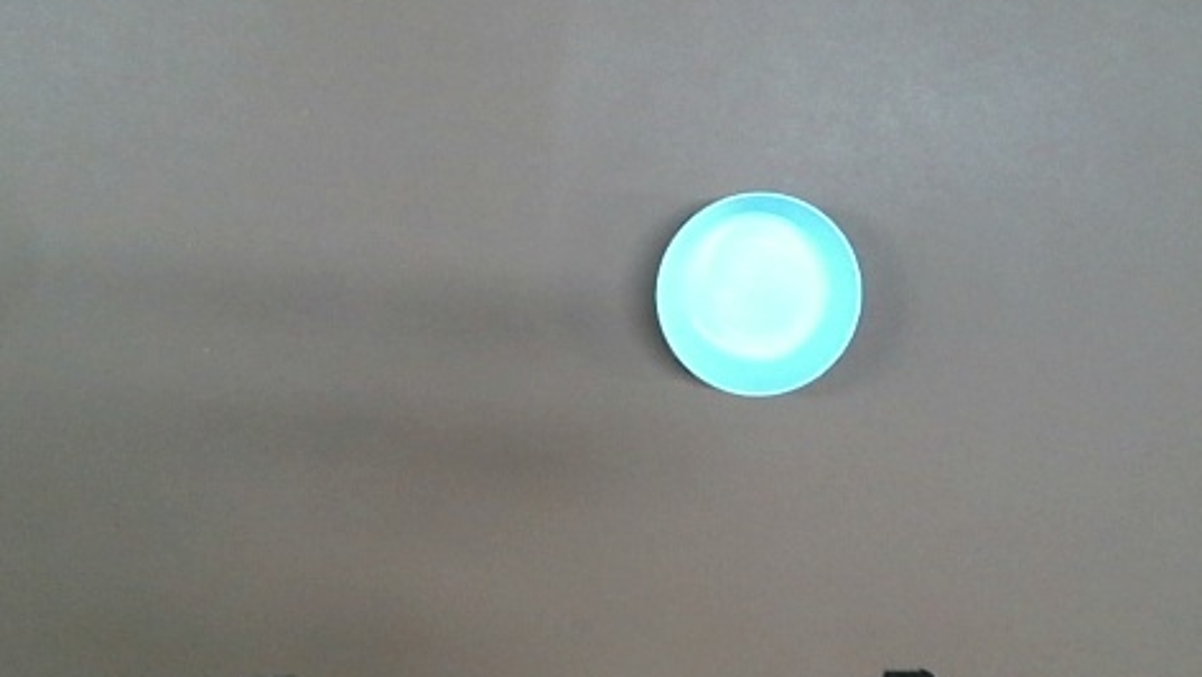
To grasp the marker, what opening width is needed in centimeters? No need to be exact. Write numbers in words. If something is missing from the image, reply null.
null
Find the blue bowl and give the pixel. If something is missing from the image, reply null.
(762,296)
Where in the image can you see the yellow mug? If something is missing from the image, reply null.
null
